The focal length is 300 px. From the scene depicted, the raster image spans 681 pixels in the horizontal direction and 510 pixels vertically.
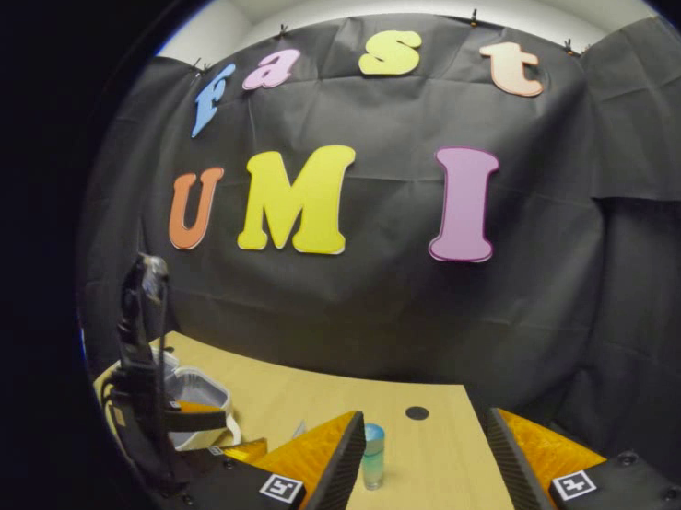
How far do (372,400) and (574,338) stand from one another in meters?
0.658

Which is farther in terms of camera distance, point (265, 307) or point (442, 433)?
point (265, 307)

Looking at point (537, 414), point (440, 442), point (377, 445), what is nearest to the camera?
point (377, 445)

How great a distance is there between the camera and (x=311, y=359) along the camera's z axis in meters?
0.846

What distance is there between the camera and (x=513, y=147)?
69.1 centimetres

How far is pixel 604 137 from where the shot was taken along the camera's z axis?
0.644 metres

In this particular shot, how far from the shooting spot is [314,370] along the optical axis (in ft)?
2.786

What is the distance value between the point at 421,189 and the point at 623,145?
2.241 feet

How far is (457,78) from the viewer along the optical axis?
2.424 ft

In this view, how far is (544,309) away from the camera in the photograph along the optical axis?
0.691 metres

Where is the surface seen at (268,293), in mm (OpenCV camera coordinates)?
(-213, 117, 866)

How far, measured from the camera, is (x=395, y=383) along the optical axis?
30.28 inches

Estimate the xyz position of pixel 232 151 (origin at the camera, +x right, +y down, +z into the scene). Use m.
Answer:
(-0.386, -0.409, 0.936)

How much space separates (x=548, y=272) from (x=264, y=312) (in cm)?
84.7

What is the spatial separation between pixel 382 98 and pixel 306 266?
598mm

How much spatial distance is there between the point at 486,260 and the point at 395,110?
0.547 meters

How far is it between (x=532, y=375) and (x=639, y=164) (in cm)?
82.8

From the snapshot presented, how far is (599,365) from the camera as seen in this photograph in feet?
1.987

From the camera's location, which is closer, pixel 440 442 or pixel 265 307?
pixel 440 442

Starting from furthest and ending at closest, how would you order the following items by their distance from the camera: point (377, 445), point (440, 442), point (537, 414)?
point (537, 414) → point (440, 442) → point (377, 445)

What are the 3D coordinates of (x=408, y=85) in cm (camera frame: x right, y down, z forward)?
(15.8, -59.6, 76.9)

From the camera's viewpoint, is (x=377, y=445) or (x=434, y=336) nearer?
(x=377, y=445)

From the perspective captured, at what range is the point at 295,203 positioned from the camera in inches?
32.93
